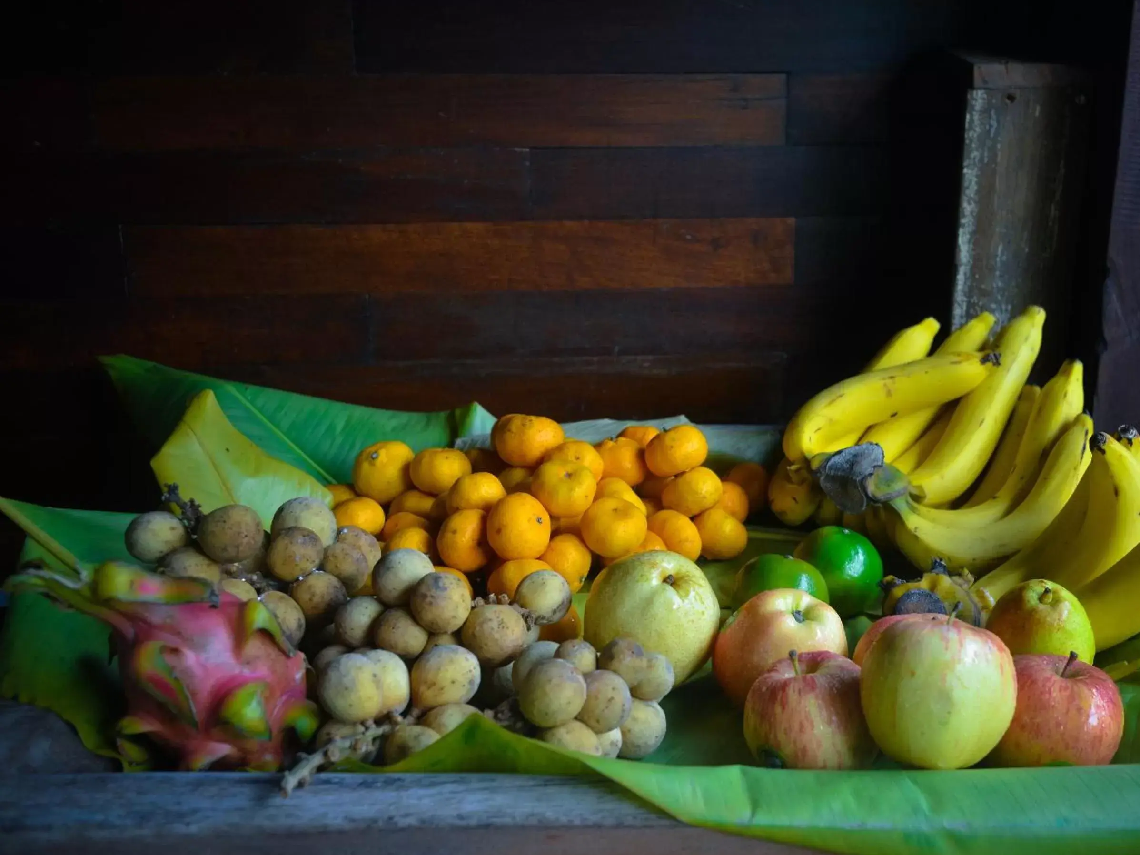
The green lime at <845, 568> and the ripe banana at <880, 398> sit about 14.4 cm from each other.
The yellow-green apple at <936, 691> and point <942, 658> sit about 1.5 cm from each other.
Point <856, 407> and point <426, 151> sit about 45.4 cm from each other.
